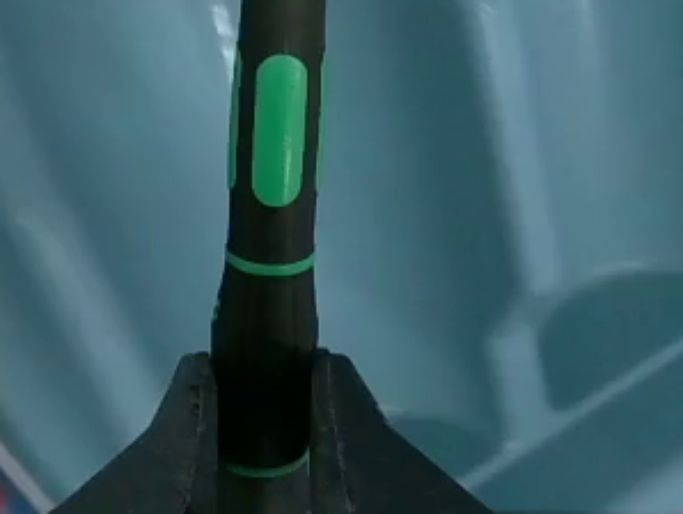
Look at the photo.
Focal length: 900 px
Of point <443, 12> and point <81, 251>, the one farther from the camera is point <443, 12>.
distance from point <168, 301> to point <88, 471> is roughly 0.06m
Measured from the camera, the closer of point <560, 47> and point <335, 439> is point <335, 439>.
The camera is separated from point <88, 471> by 0.28m.
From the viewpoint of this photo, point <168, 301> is 0.28m away.
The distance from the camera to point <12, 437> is 0.26m.
